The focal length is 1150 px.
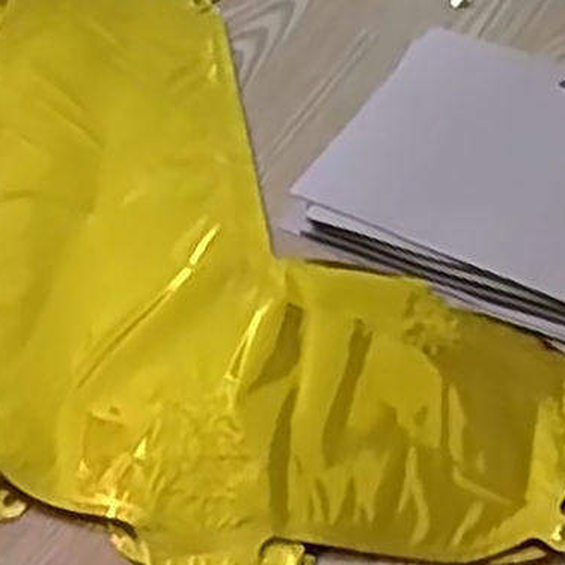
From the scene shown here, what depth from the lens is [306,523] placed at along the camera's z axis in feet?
1.47

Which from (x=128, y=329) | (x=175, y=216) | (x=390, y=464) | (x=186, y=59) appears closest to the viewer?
(x=390, y=464)

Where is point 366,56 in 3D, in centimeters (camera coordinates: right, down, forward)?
(4.9, -13.2, 67.3)

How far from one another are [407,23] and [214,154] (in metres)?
0.17

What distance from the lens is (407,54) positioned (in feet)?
2.17

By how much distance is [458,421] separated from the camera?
19.08 inches

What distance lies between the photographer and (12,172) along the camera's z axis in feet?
1.88

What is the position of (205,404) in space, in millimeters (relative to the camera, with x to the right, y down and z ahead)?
(-33, 52, 490)

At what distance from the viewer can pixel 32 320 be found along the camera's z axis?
0.52 meters

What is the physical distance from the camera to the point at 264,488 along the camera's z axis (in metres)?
0.46

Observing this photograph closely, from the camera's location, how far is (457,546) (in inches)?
17.53

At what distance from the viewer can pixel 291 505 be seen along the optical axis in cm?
44.9

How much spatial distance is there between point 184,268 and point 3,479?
0.14 metres

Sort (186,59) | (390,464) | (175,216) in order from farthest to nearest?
(186,59)
(175,216)
(390,464)

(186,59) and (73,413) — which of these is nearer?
(73,413)

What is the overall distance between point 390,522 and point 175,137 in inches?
10.27

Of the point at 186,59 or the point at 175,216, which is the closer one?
the point at 175,216

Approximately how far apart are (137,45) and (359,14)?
139 millimetres

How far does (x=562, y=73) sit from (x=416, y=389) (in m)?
0.24

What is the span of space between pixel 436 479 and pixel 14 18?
1.243ft

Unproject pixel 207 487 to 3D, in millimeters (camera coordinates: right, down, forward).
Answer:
(-30, 81, 458)

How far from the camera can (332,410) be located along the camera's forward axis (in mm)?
486

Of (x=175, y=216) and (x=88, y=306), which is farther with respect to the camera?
(x=175, y=216)
